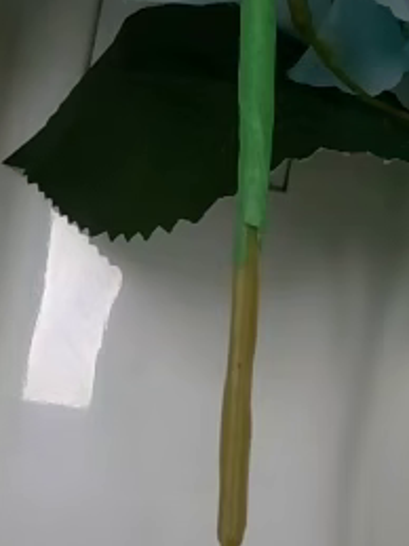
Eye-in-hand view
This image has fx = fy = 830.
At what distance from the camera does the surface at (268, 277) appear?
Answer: about 8.1 in
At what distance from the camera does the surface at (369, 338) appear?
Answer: about 7.9 in
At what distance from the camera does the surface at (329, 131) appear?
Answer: about 6.9 in
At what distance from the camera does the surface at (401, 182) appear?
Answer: about 8.1 in
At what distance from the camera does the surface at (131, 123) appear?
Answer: about 7.4 in
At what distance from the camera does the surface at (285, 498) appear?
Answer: about 7.7 in
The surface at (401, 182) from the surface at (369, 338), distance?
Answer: about 1.5 in
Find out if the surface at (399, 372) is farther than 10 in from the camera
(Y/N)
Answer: N
